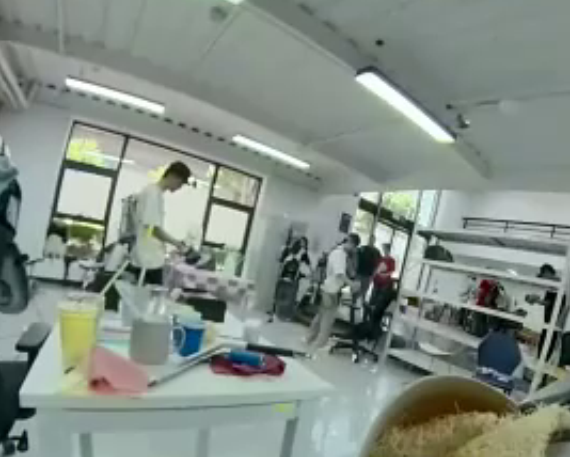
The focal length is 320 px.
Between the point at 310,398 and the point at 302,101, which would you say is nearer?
the point at 310,398

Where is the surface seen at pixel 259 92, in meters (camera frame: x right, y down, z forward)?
(-0.324, -1.594, 3.872)

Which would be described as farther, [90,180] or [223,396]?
[90,180]

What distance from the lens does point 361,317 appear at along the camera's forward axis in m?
3.74

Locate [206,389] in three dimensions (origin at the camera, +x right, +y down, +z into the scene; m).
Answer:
(-0.159, 0.294, 0.560)

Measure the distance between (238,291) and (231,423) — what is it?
6.985 feet

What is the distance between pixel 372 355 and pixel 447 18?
11.732ft

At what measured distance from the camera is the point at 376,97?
10.574 ft

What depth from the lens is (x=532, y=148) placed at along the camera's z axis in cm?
293.4

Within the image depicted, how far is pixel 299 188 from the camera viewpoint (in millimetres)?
5438

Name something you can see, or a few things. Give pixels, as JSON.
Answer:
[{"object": "scrubber", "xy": [470, 449]}]

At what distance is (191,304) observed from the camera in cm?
107.8

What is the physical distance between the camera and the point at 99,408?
454mm

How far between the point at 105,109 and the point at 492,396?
568.3 cm

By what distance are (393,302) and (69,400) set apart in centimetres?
378.0

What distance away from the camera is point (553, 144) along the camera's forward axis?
104.95 inches

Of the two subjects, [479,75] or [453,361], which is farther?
[453,361]

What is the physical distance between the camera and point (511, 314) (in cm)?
263.2
